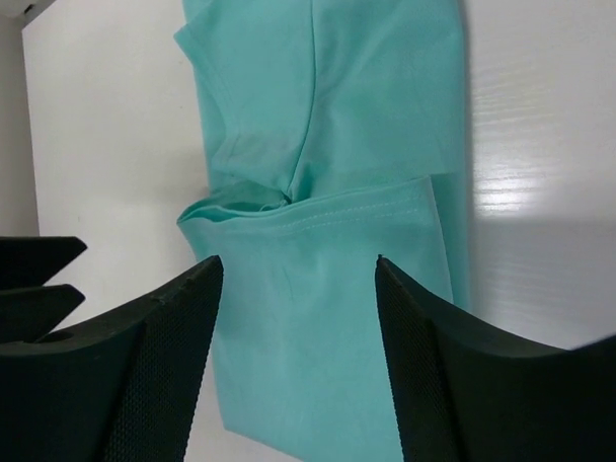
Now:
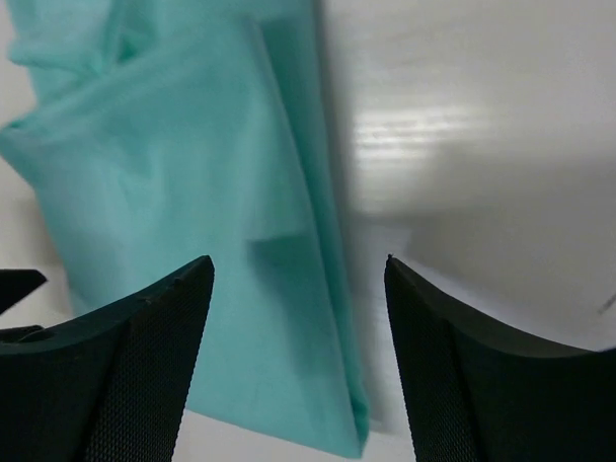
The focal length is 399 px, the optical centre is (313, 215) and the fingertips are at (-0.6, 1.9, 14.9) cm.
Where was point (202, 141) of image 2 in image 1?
[367, 257]
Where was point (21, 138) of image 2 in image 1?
[209, 225]
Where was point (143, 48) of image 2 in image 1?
[320, 175]
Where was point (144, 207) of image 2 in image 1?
[304, 295]
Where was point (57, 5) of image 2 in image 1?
[246, 129]
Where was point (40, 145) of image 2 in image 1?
[223, 233]
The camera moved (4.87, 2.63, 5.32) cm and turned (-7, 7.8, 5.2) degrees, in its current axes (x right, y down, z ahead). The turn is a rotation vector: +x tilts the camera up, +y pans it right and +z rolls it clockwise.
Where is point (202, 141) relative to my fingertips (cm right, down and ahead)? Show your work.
Match in image 1: (367, 257)
Lens distortion: small
Without the rotation = (367, 257) rotated by (7, -7.8, -5.2) degrees = (314, 205)
Disparity in x = 314 - 202 = 112 px
Pixels from centre = 314 - 313 = 1 px
Depth = (focal length × move right - pixels from centre × move ahead) / disparity = (399 × 4.87 - 1 × 5.32) / 112 = (1943.13 - 5.32) / 112 = 1937.81 / 112 = 17.3 cm
Right of the camera = (x - centre x) × depth / focal length = (202 - 313) × 17.3 / 399 = -4.8 cm
Down from the camera = (y - centre y) × depth / focal length = (141 - 215) × 17.3 / 399 = -3.2 cm
Offset = (right, down, depth) - fingertips = (-4.8, -3.2, 17.3) - (-0.6, 1.9, 14.9) = (-4.2, -5.1, 2.4) cm
Between the fingers? no
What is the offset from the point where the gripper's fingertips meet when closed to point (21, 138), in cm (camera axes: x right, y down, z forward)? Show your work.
Match in image 1: (209, 225)
Lens distortion: small
Without the rotation = (209, 225) rotated by (7, -7.8, -5.2) degrees = (147, 188)
Disparity in x = 147 - 21 = 126 px
Pixels from centre = 147 - 313 = -166 px
Depth = (focal length × move right - pixels from centre × move ahead) / disparity = (399 × 4.87 - (-166) × 5.32) / 126 = (1943.13 - (-883.12)) / 126 = 2826.25 / 126 = 22.4 cm
Right of the camera ≈ -16.6 cm
Down from the camera ≈ -4.4 cm
Offset = (right, down, depth) - fingertips = (-16.6, -4.4, 22.4) - (-0.6, 1.9, 14.9) = (-16.0, -6.3, 7.5) cm
Between the fingers? no
